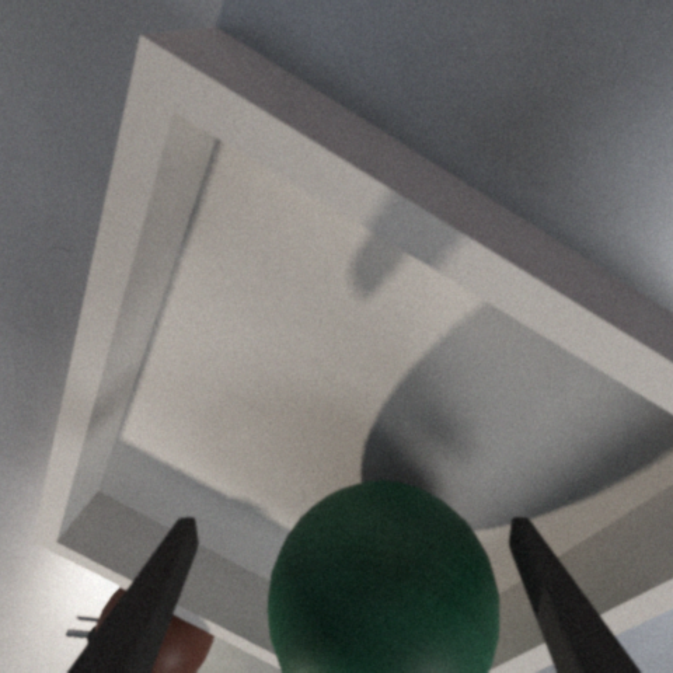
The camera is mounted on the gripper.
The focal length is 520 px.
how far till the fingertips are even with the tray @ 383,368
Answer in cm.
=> Around 1.7 cm forward.
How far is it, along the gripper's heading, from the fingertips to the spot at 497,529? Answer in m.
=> About 0.021 m along the axis.
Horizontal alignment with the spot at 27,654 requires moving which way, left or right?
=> For the spot at 27,654, it's left.
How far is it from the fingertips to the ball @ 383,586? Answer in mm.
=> About 19 mm.
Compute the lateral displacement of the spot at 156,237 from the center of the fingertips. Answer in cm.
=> Probably 4.0 cm to the left.
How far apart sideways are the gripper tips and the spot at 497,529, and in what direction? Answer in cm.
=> Looks like 4.1 cm to the right.
